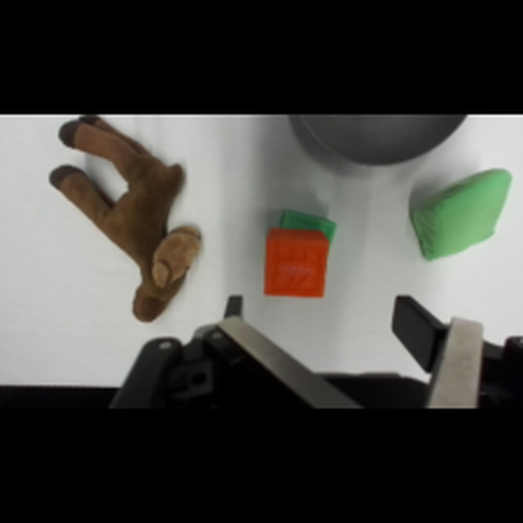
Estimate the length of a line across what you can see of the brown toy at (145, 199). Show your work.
True size ≈ 10.4 cm
Endpoints: (100, 228), (183, 176)
Size in the image = √((183 - 100)² + (228 - 176)²) = 98 px
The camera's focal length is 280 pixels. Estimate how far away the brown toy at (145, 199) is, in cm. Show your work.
Distance = focal length × true size / size in the image = 280 × 10.4 / 98 = 29.7 cm
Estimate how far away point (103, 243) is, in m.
0.360
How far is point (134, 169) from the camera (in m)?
0.290
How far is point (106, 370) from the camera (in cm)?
40.2
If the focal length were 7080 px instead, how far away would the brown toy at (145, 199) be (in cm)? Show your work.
Distance = focal length × true size / size in the image = 7080 × 10.4 / 98 = 751.3 cm
